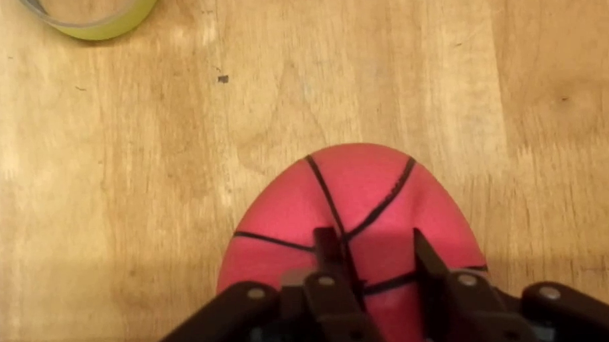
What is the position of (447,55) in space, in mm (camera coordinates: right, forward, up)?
(78, 274, 63)

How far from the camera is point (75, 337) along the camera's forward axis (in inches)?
10.60

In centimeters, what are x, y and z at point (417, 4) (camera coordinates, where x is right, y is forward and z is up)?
(6.2, 27.7, 9.2)

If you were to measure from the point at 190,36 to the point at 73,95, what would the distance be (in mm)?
76

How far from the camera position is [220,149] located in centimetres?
27.5

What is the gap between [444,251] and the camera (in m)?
0.161

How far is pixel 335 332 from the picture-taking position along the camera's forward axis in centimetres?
9.7

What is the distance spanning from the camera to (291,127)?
0.899 feet

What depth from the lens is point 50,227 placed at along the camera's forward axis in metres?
0.275

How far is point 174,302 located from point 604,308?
213 mm

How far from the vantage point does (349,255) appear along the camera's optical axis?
15.4cm

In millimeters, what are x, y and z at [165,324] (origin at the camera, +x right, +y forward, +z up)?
(-78, 268, -87)

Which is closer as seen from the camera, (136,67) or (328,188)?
(328,188)

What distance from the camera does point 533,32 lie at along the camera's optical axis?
27.3 centimetres

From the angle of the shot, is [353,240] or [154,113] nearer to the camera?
[353,240]

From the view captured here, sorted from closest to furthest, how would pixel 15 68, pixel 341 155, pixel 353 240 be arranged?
pixel 353 240, pixel 341 155, pixel 15 68

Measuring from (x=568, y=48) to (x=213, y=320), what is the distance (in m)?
0.251

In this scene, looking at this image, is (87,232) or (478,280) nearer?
(478,280)

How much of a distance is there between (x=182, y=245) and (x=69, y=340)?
8.6 cm

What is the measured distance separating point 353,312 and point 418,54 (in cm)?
19.6

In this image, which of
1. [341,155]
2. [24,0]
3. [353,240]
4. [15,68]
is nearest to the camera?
[353,240]

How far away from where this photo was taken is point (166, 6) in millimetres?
283

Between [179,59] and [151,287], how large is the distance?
0.131m
